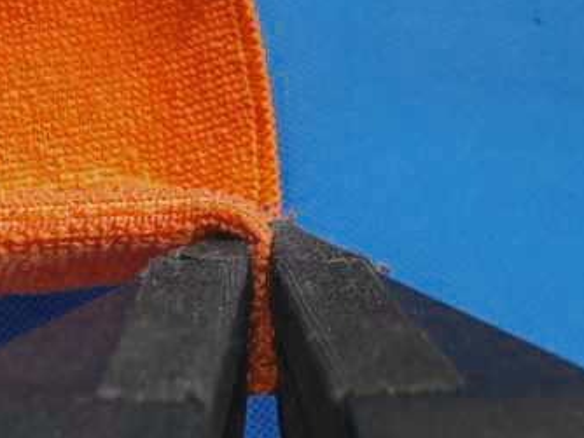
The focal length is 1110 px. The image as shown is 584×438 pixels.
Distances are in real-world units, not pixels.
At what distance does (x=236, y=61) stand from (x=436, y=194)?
0.167 feet

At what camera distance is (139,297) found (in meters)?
0.109

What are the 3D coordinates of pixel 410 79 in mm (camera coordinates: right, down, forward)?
(25, -30, 240)

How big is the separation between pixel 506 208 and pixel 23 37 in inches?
4.16

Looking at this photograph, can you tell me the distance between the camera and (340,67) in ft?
0.785

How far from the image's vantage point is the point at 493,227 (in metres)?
0.234

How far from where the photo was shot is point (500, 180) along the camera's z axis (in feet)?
0.776

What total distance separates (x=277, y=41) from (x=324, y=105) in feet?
0.058

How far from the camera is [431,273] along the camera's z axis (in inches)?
9.05

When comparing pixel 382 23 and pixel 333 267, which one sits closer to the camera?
pixel 333 267

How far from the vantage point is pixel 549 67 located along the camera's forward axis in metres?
0.245

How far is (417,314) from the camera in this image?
104 mm

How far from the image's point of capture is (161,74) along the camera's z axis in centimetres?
22.3

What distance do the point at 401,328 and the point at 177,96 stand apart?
0.429ft

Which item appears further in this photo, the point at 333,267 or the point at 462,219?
the point at 462,219

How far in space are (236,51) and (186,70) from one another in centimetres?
1.1

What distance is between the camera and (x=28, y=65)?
22.3cm

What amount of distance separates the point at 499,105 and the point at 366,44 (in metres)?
0.031

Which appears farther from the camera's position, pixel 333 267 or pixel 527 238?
pixel 527 238

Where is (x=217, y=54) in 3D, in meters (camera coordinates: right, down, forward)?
(-0.015, -0.032, 0.219)

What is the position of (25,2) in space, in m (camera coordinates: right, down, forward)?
(-0.054, -0.044, 0.224)
